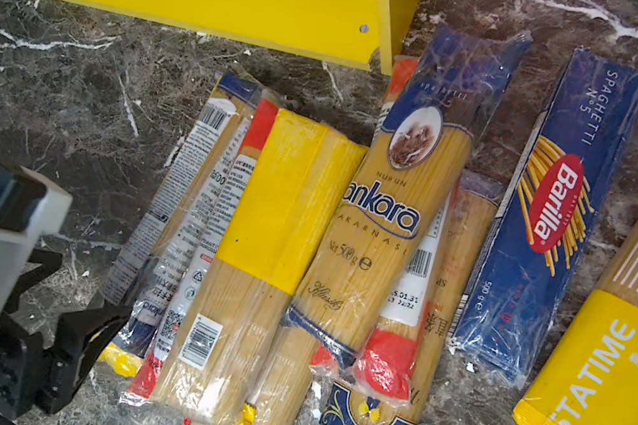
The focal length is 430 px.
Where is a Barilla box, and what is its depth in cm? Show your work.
Location: (562, 180)
Edges: (482, 367), (613, 63)
Apparent size = √((613 - 482)² + (367 - 63)²) = 331 px
True size ≈ 26.7 cm
Depth = focal length · true size / apparent size = 430 · 26.7 / 331 = 34.7 cm
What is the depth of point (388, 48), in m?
0.41
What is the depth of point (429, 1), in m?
0.45
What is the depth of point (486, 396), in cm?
36.6
